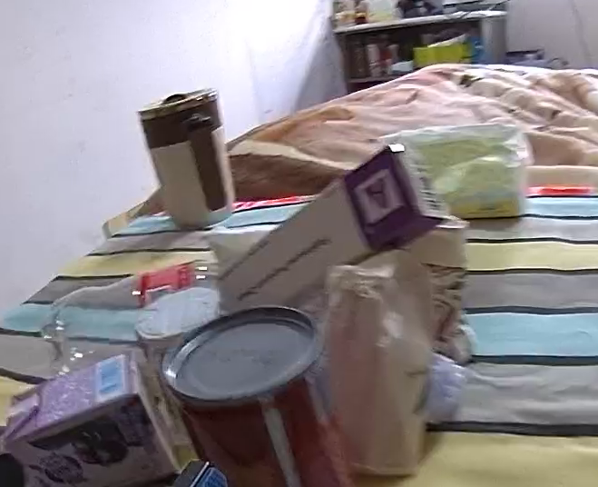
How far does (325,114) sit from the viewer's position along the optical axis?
3.451 feet

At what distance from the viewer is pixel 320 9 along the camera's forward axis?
2411 millimetres

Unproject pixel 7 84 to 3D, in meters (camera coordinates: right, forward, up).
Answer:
(-0.749, 1.236, 0.414)

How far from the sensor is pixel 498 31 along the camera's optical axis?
241.4cm

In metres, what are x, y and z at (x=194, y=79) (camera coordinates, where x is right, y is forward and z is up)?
(-0.364, 1.806, 0.548)

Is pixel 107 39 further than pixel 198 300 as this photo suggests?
Yes

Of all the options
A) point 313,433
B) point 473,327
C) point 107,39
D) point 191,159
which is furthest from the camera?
point 107,39

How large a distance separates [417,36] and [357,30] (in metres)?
0.293

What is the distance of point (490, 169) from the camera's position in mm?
427

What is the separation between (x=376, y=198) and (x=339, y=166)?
561mm

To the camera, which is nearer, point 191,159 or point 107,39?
point 191,159

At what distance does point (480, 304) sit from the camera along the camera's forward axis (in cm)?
32.3

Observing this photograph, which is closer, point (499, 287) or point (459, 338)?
point (459, 338)

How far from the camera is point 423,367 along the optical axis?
0.217m

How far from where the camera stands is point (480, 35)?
2.240 meters

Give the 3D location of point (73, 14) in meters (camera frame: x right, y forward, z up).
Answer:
(-0.649, 1.372, 0.635)

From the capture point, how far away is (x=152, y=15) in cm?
161.6

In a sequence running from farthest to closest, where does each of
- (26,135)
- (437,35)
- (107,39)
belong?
(437,35) → (107,39) → (26,135)

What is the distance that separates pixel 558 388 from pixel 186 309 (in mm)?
183

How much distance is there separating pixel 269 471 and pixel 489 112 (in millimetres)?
1023

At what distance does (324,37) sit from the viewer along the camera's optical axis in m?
2.457

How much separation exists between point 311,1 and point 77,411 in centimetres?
241.5

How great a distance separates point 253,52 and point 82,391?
199.1cm
